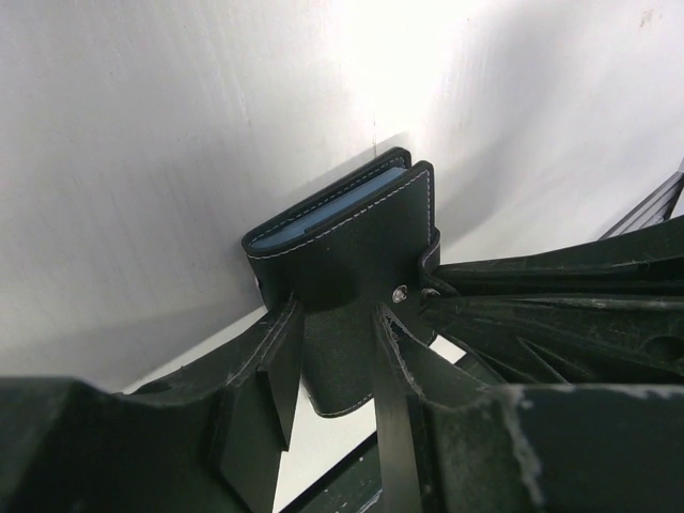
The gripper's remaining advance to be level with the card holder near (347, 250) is 12 millimeters.
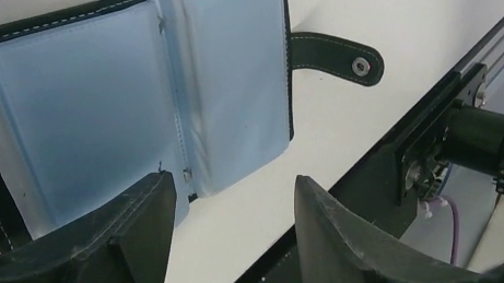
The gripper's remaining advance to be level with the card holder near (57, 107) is 11 millimeters.
